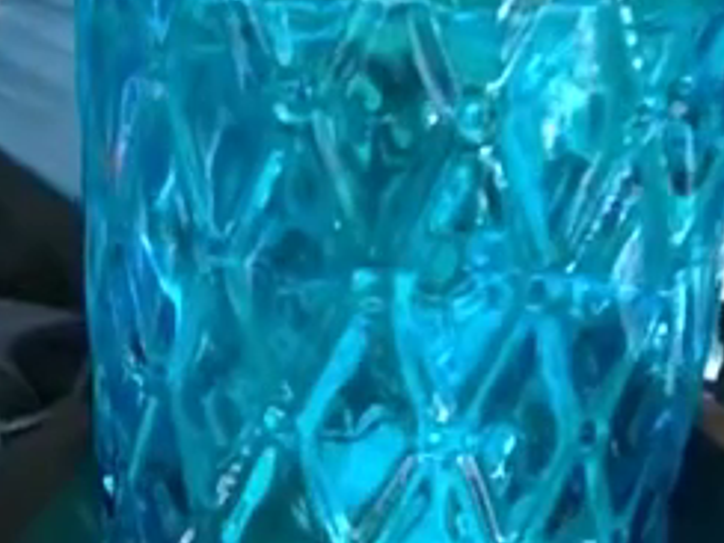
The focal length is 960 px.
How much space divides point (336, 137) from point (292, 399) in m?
0.022

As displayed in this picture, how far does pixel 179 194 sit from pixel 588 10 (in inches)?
1.32

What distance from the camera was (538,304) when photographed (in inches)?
3.02

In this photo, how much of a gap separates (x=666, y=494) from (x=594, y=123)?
0.118ft

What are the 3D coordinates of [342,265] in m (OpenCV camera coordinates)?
(-0.002, 0.000, 0.074)

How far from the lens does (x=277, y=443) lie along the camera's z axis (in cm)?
8.0

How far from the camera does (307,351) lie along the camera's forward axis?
0.077 metres

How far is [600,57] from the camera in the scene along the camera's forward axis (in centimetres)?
7.0

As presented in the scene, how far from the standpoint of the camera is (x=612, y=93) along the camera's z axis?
2.81 inches

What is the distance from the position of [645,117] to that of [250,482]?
1.69 inches

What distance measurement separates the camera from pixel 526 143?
71 millimetres

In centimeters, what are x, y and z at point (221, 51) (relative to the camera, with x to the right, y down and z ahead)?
(-1.1, -1.6, 7.1)

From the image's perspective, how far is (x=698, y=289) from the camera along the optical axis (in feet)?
0.274

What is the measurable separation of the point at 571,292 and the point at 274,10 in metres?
0.032

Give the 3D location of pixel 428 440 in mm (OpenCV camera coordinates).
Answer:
(5, 14, 79)

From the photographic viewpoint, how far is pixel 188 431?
0.082m

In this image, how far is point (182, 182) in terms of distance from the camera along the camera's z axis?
0.248 ft
